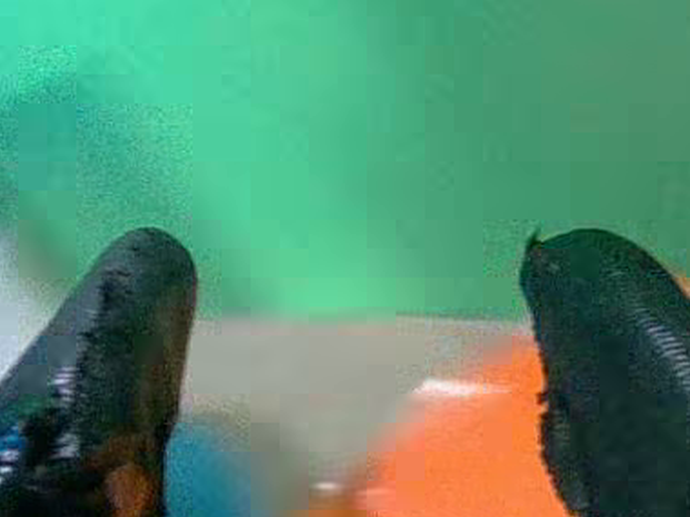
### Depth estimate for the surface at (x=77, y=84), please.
around 13.4in

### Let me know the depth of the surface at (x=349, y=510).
around 10.2in

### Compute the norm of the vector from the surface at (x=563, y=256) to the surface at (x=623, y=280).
around 0.4in

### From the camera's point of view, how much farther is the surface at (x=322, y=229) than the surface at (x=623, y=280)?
around 10.3in

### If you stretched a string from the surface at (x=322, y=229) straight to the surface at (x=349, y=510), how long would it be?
around 5.1in

